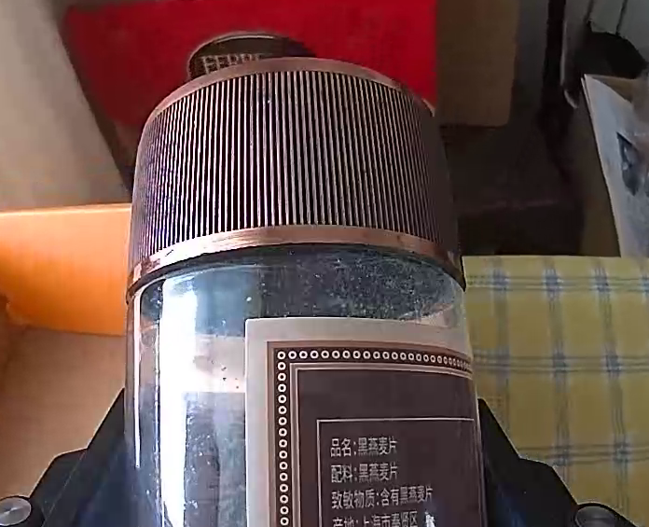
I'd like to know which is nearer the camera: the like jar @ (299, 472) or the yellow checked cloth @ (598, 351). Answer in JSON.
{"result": "like jar"}
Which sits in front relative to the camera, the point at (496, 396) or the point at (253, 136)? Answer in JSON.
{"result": "point at (253, 136)"}
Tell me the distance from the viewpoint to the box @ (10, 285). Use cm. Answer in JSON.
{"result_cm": 27.6}
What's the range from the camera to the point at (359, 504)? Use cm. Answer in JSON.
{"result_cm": 7.1}
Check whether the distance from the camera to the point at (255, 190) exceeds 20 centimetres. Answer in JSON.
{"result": false}
